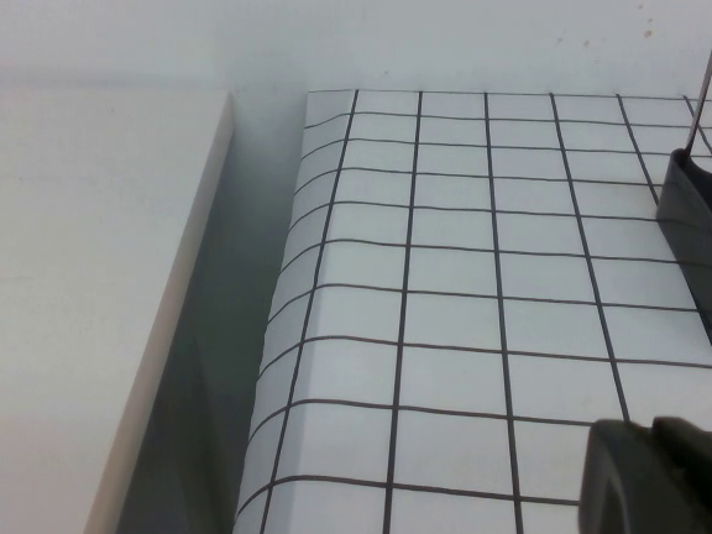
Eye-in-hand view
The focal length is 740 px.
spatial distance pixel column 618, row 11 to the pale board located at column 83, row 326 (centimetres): 39.0
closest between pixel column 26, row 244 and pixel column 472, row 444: pixel column 472, row 444
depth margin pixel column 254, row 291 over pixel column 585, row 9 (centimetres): 15.8
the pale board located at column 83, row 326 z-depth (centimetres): 35.6
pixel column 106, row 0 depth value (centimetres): 52.7
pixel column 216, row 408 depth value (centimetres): 75.4
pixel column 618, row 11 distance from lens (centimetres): 50.3
